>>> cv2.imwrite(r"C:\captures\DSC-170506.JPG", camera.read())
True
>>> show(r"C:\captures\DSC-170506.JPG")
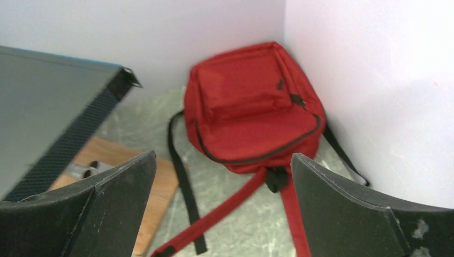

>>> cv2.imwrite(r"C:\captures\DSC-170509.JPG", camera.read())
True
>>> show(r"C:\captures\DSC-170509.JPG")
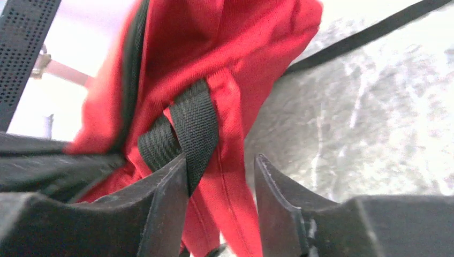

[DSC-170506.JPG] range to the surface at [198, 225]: 49.9 centimeters
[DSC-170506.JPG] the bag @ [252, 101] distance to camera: 60.4 centimeters
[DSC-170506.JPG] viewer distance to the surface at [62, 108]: 33.2 centimeters
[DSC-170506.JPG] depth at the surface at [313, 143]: 52.0 centimeters
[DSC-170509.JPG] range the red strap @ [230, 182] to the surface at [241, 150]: 2.5 centimeters
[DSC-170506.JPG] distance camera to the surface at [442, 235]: 4.6 centimeters
